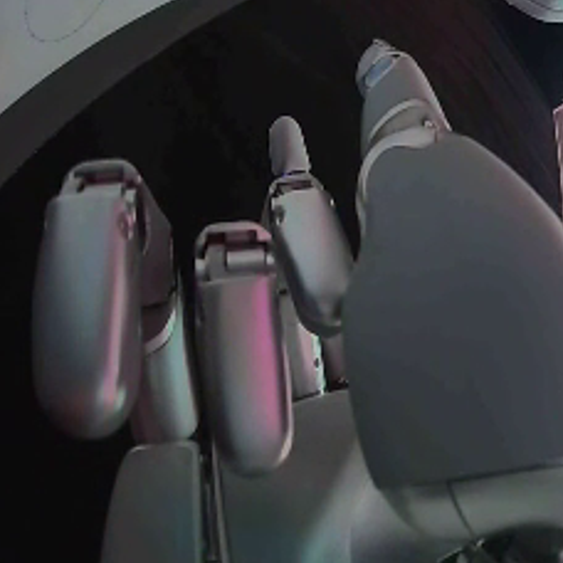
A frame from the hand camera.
(1) What's the camera's distance to the surface at (x=554, y=75) in m? Roughly is fine. Just the number.
Solution: 1.81
(2) As seen in the photo, which lies farther from the camera: the surface at (x=139, y=25) or the surface at (x=198, y=8)?
Solution: surface at (x=198, y=8)
(3) please estimate depth for the surface at (x=527, y=35)
In m, please. Roughly is fine. Just the number.
Solution: 1.80
(4) Depth estimate for the surface at (x=159, y=25), please. In m, please. Roughly is fine. Just the number.
Solution: 0.30
